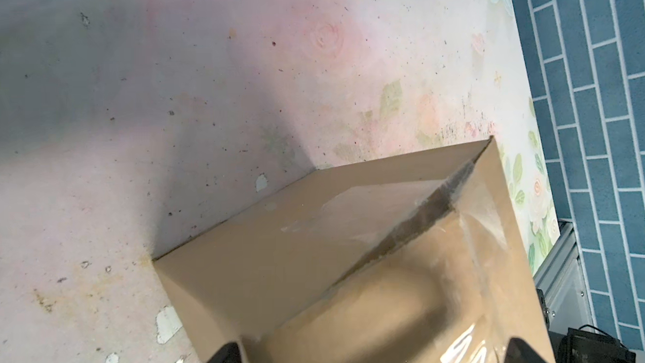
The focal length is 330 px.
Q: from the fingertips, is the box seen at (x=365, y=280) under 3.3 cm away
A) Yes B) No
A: A
